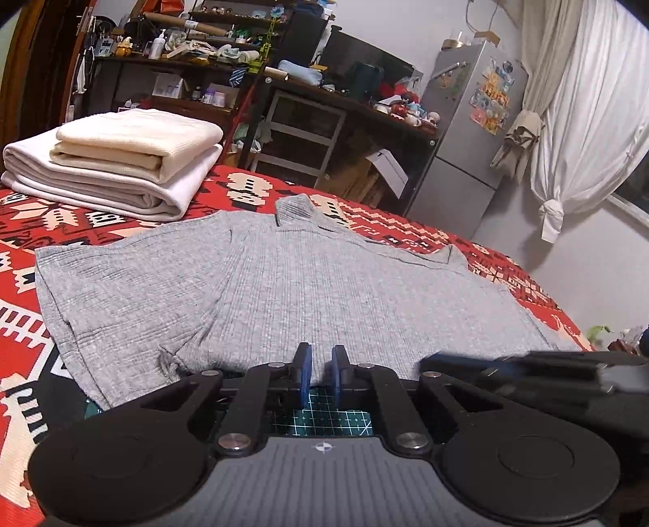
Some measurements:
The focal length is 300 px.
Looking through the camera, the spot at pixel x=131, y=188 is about 22.0cm away.
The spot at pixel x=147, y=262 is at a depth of 18.7cm.
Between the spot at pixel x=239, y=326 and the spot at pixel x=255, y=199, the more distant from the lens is the spot at pixel x=255, y=199.
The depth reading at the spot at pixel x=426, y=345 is 22.9cm.
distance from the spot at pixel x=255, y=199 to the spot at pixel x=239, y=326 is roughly 24.0cm
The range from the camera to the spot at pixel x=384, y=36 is 148.2cm.
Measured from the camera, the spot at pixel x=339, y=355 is 13.1cm away.
